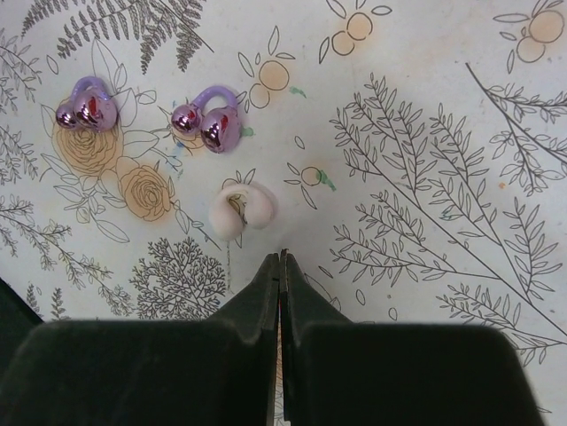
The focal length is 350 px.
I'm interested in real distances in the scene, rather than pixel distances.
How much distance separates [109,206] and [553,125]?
0.631ft

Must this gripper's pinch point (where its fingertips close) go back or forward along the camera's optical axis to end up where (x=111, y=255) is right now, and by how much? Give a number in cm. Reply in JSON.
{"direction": "forward", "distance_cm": 3.3}

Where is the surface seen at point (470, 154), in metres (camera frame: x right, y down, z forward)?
(0.070, -0.023, 0.129)

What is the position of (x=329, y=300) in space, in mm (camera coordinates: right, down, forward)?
(20, 38, 157)

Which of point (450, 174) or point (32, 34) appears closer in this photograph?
point (450, 174)

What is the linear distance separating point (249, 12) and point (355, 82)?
0.051m

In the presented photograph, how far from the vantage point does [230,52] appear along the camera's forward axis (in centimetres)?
14.2

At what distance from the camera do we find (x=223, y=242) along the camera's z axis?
0.164 m

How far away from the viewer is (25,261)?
0.655ft

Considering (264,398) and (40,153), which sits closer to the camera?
(264,398)

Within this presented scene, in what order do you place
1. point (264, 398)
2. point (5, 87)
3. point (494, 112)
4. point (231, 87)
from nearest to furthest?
point (264, 398) → point (494, 112) → point (231, 87) → point (5, 87)

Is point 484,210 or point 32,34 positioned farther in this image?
point 32,34

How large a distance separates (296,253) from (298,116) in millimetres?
59

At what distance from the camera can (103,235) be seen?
18.1 centimetres

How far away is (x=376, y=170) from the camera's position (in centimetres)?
13.9

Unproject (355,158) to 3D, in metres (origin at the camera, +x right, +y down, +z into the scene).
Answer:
(0.029, -0.023, 0.139)

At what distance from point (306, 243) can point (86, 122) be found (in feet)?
0.358

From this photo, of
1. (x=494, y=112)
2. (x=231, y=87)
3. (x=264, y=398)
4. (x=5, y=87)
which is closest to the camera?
(x=264, y=398)

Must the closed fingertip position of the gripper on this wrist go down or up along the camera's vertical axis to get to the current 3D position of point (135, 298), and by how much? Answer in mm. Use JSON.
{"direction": "down", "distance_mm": 25}

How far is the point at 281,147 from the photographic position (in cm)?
14.6

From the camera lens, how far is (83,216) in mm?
181

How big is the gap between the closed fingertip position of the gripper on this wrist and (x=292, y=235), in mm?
13

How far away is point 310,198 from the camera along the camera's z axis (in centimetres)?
14.8

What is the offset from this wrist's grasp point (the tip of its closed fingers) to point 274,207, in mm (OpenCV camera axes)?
(-3, -23, 4)

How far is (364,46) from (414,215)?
0.067 m

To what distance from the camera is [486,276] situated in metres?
0.137

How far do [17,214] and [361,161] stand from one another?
18.9 cm
